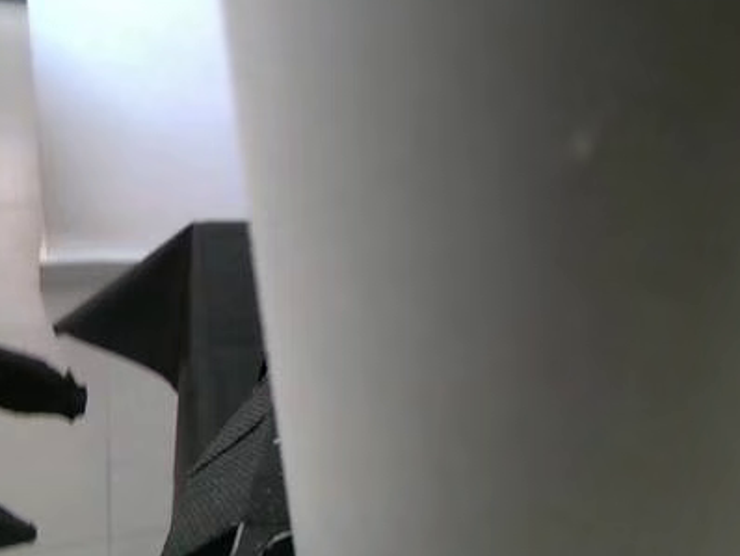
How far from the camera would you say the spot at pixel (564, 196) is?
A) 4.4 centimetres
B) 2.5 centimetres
A)
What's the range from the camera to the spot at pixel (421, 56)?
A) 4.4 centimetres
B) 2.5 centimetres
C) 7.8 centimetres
A)
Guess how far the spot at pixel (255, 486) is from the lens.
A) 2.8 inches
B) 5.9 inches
A)
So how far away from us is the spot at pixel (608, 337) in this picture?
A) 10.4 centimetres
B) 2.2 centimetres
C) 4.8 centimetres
C)
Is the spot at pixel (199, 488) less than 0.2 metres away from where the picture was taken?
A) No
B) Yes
B)
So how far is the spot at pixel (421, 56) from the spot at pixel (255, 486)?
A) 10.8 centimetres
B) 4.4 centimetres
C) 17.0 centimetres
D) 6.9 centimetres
B)
